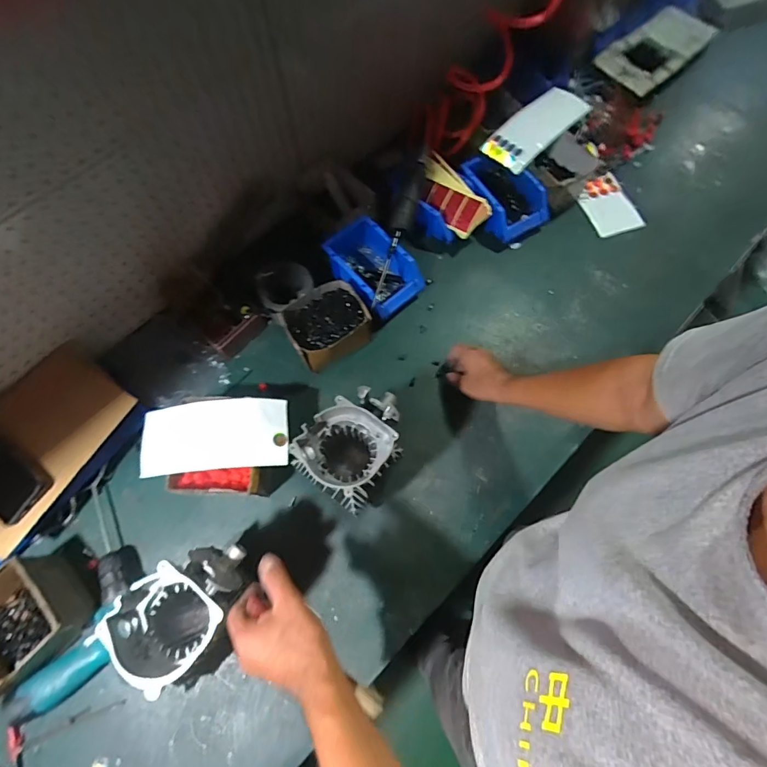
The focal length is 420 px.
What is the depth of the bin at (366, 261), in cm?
84.6
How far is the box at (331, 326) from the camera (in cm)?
78.5
